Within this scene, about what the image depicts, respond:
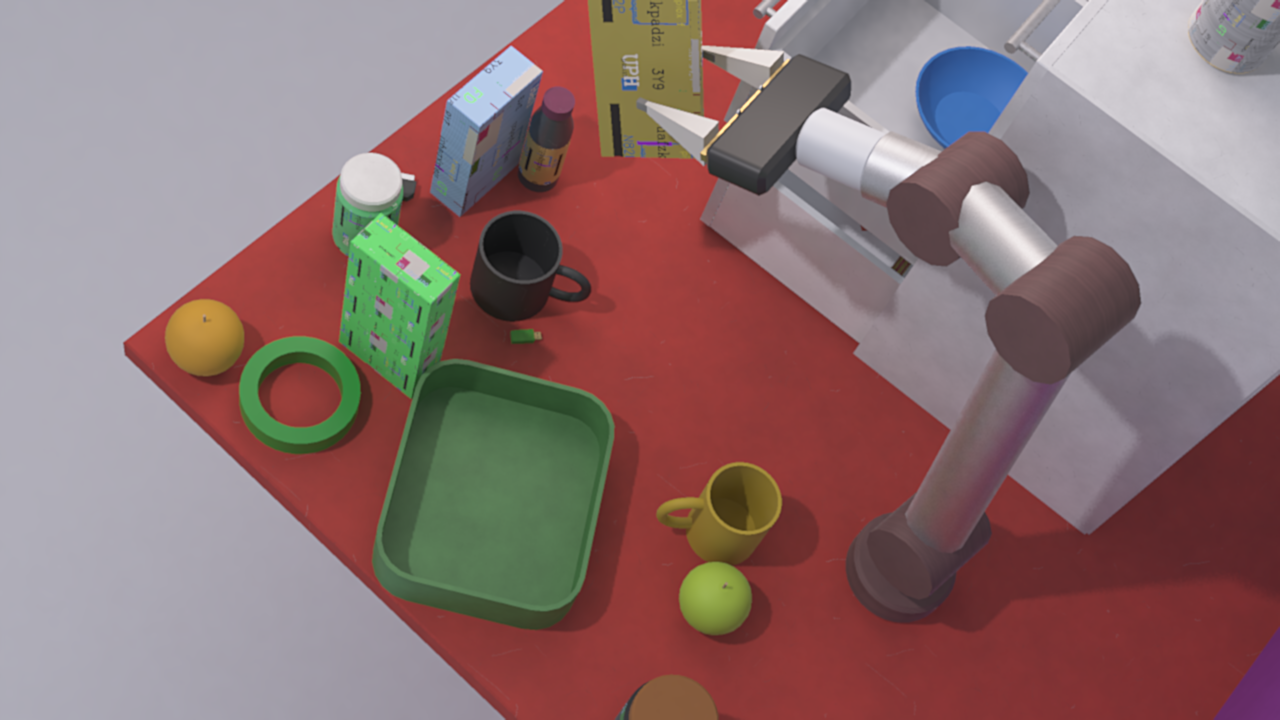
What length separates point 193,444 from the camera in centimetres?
238.4

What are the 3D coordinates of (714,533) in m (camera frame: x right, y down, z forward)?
(0.066, 0.154, 1.578)

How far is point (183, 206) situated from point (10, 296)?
0.890 ft

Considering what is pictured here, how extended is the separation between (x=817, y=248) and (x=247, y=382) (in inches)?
21.53

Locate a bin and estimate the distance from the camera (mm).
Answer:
(494,495), 1612 mm

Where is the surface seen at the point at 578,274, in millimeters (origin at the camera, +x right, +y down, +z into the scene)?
(-57, -80, 1659)

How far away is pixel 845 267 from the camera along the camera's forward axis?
1.690m

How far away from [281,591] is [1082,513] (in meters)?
1.096

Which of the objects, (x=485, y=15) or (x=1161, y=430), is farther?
(x=485, y=15)

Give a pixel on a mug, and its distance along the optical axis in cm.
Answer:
(523, 260), 172.7 cm

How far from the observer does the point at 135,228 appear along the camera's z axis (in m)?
2.509

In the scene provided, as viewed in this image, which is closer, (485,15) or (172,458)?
(172,458)

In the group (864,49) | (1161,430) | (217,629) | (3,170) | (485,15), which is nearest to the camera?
(1161,430)

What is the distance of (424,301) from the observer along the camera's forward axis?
148.2 cm

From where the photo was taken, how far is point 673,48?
1.452m

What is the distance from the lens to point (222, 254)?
251.9 cm

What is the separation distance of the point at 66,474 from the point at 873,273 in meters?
1.198

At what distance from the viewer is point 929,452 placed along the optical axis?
172.8cm

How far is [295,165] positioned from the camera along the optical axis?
2607mm
